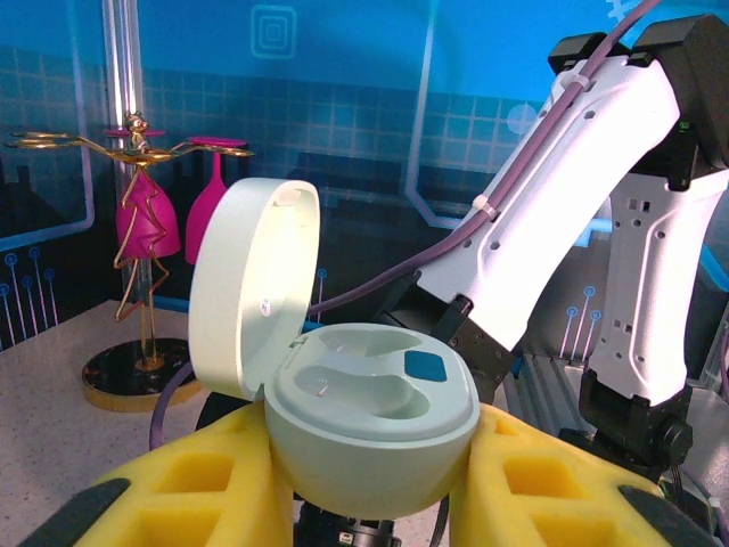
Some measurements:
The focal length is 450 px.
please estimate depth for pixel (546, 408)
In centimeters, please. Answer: 60.2 centimeters.
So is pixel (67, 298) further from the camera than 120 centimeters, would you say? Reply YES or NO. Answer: NO.
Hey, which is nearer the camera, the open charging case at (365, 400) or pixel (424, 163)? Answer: The open charging case at (365, 400).
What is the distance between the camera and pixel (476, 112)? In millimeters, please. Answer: 671 millimeters.
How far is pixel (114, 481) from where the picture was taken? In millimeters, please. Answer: 64 millimeters.
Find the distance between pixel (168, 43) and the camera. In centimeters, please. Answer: 72.9 centimeters.
